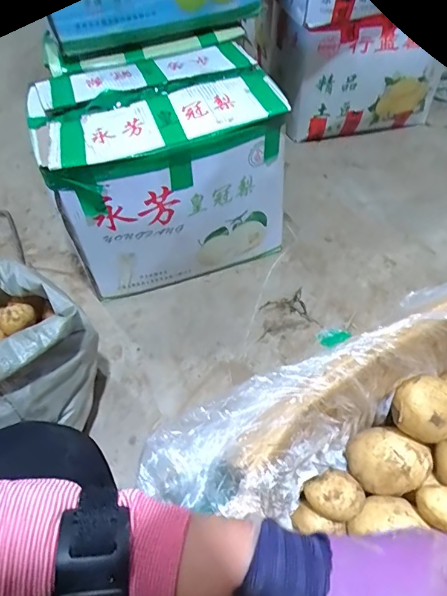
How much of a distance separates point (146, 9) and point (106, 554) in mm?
1184

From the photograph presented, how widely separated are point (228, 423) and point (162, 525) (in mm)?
238

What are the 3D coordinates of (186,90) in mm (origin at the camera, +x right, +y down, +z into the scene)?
(-75, -418, 902)

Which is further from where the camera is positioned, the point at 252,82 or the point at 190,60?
the point at 190,60

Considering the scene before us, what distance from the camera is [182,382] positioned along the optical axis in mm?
890

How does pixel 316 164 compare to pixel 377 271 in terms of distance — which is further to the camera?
pixel 316 164

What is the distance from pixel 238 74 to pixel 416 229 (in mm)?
598

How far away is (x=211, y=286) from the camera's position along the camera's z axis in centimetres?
105.0

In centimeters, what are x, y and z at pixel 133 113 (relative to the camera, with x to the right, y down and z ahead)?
(-17.9, -36.5, 88.6)

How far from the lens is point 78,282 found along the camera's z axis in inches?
41.02

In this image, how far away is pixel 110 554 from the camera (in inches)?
8.82

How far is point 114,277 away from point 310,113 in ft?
2.84

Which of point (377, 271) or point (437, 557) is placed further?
point (377, 271)

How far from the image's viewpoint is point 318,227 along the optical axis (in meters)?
1.18

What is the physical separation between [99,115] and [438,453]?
0.82 meters

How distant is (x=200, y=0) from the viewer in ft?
3.56

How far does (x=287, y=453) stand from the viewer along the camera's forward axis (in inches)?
15.95

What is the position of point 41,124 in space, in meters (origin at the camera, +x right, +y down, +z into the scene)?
(-0.367, -0.351, 0.905)

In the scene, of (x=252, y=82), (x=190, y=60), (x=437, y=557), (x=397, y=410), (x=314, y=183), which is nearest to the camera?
(x=437, y=557)

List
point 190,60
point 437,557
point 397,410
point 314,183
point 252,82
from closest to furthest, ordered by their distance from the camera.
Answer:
point 437,557
point 397,410
point 252,82
point 190,60
point 314,183

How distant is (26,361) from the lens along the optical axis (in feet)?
1.92

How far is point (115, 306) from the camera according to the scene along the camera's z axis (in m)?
1.03

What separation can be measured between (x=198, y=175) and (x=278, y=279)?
32.8cm
